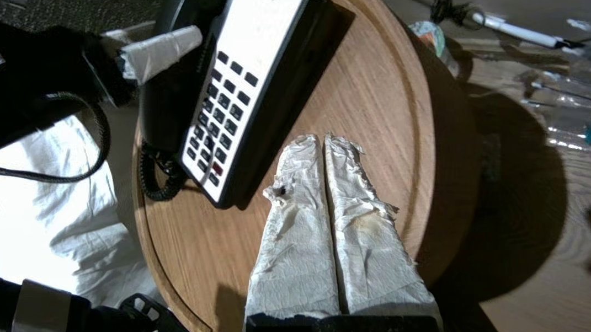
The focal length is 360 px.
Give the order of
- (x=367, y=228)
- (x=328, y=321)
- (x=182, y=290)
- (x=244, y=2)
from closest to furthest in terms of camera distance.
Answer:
(x=328, y=321) < (x=367, y=228) < (x=244, y=2) < (x=182, y=290)

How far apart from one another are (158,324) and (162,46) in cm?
54.9

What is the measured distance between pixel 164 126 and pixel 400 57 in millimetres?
232

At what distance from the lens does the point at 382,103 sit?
0.269 metres

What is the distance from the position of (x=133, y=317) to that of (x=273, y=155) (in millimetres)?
500

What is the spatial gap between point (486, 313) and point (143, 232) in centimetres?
68.8

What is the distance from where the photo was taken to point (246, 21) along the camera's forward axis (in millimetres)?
288

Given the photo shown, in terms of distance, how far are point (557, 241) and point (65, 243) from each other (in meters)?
0.896

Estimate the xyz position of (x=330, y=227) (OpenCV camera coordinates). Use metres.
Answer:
(0.008, 0.015, 0.087)

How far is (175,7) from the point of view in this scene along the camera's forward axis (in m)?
0.306

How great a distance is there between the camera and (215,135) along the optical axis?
330mm

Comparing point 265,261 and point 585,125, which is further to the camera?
point 585,125

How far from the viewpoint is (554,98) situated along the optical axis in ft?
2.108

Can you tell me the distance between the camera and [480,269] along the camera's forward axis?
74.5cm

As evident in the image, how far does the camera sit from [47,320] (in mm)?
482

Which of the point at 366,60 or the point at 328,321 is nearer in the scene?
the point at 328,321

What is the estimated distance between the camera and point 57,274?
653 millimetres

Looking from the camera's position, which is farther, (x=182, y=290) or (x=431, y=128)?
(x=182, y=290)

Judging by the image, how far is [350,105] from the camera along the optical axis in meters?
0.286

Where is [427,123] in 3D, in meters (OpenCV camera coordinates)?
(0.088, -0.029, 0.242)

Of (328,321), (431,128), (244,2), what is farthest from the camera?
(244,2)

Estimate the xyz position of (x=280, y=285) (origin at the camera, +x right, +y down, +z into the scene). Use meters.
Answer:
(-0.003, 0.024, 0.071)

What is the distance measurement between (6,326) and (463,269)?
800 mm
